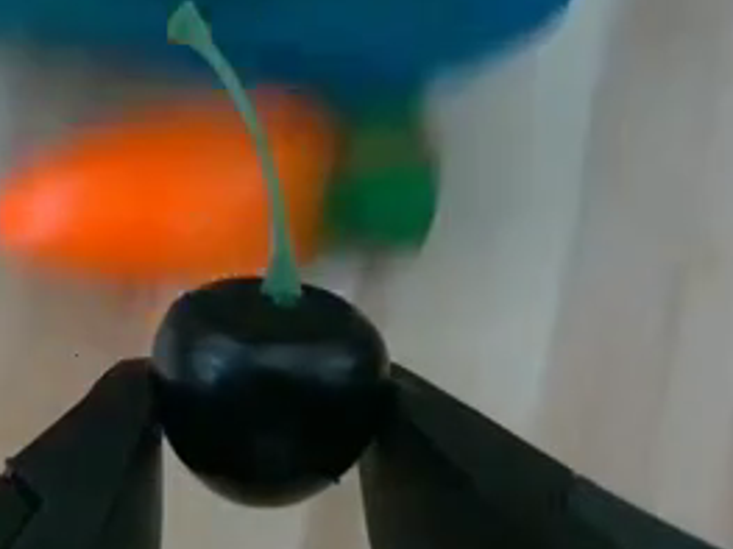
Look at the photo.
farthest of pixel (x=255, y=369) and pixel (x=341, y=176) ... Pixel (x=341, y=176).
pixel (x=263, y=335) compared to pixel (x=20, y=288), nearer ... Pixel (x=263, y=335).
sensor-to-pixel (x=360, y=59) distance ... 19.8 cm.
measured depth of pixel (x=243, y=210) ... 20.3 cm.
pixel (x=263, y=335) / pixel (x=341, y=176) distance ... 12.4 cm.
